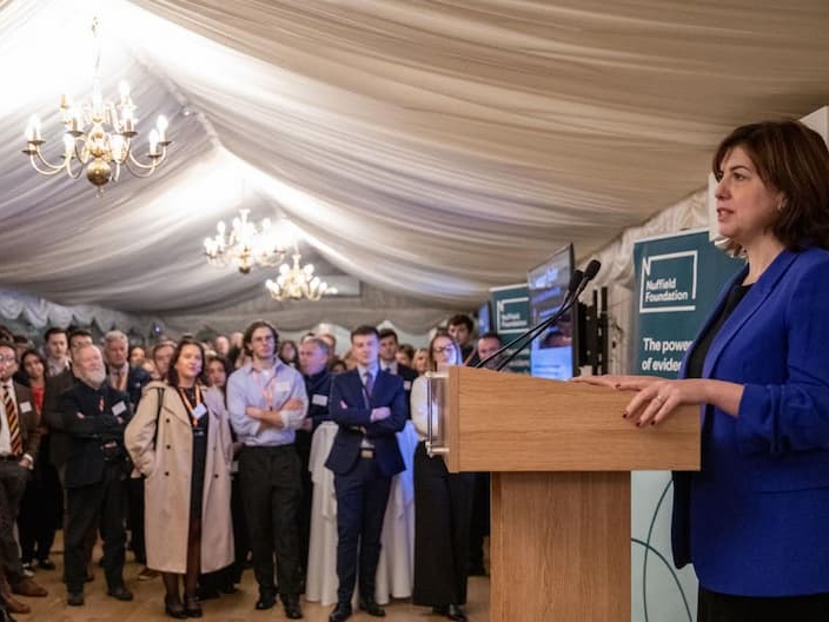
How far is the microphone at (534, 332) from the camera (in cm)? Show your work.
Opposite edges: (477, 367), (601, 262)
Real size across the line of sight ≈ 33.6 cm
Apparent size = √((601 − 477)² + (367 − 262)²) = 162 px
Focal length ≈ 920 px
Depth = focal length × real size / apparent size = 920 × 33.6 / 162 = 190.8 cm
